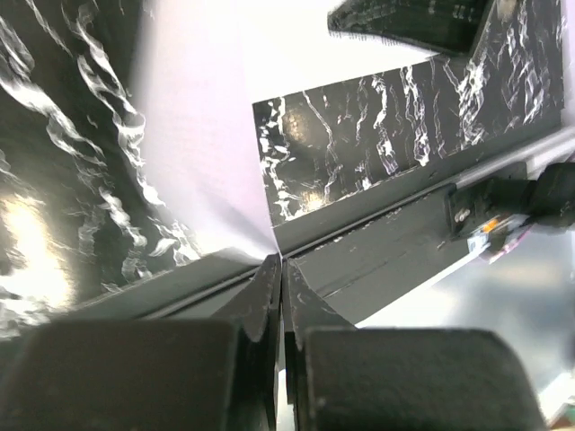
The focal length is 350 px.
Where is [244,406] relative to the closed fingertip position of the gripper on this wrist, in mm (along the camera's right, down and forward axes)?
(-4, 6, -103)

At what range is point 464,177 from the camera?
1.720 feet

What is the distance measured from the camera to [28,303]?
11.26 inches

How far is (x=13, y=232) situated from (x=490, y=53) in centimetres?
62.7

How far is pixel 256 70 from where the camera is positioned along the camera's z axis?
0.349m

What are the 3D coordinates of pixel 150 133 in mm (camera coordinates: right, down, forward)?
(-124, -77, 312)

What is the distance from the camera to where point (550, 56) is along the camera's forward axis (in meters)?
0.586

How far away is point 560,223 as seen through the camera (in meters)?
0.444

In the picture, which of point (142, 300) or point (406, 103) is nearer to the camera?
point (142, 300)

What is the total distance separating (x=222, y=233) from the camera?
0.357 metres

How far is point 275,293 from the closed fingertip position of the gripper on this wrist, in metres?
0.048

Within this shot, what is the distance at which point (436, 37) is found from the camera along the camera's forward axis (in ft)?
0.572

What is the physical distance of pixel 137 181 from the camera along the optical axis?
0.313m

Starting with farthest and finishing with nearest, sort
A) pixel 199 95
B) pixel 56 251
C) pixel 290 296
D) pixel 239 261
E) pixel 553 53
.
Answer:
pixel 553 53
pixel 239 261
pixel 199 95
pixel 56 251
pixel 290 296

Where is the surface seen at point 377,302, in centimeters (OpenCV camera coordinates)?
(11.8, 11.0, 46.2)

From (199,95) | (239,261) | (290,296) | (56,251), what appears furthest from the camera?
(239,261)

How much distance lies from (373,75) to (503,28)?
0.269m

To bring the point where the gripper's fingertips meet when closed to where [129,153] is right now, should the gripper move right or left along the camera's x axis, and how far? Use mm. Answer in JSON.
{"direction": "left", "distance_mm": 138}

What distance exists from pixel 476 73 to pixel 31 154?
1.820 feet

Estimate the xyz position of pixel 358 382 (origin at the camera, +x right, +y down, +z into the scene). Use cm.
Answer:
(0.6, 1.4, 3.1)

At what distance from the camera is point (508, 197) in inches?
19.77

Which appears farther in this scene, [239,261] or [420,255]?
[420,255]

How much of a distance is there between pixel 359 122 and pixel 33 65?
0.320 meters

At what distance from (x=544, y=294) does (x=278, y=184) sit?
0.606m

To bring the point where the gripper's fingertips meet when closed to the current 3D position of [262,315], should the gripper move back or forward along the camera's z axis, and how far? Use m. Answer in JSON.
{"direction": "back", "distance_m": 0.066}

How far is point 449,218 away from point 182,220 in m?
0.381

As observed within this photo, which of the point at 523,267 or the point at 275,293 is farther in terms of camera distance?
the point at 523,267
